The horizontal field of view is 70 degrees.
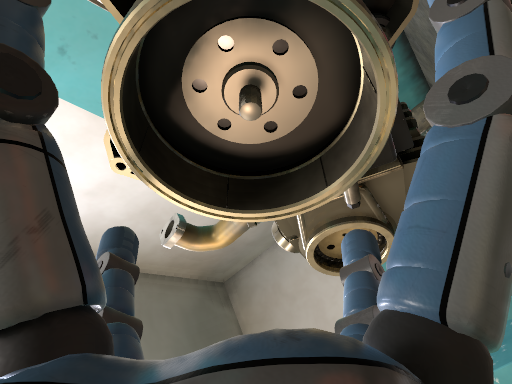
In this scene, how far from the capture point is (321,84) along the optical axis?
170 millimetres

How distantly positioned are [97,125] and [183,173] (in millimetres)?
1912

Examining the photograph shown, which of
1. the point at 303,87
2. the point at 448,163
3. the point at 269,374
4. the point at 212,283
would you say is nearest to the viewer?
the point at 269,374

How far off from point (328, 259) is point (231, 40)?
248mm

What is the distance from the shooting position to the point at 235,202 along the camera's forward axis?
0.184m

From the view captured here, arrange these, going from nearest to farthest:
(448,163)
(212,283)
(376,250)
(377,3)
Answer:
(448,163)
(376,250)
(377,3)
(212,283)

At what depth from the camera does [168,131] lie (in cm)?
18.7

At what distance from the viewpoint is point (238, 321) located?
3779 millimetres

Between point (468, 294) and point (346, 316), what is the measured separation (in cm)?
8.7

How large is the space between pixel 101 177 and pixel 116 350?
225.7 cm

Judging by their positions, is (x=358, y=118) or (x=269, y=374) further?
(x=358, y=118)

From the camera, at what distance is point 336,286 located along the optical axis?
3268 mm

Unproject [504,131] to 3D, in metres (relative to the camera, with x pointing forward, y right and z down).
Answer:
(0.053, 0.036, -0.009)

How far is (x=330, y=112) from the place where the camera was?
0.593 ft

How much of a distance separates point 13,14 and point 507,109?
83 mm

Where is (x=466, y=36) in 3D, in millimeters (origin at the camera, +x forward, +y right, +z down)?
(67, 38, -28)

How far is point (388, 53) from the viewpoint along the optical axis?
126mm

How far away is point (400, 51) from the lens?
2.344m

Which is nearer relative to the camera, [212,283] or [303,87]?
[303,87]

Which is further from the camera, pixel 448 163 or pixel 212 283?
pixel 212 283

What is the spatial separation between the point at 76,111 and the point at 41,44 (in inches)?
76.57

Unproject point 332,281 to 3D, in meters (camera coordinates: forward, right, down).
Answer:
(3.302, 0.687, 0.803)

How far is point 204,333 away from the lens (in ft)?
10.811
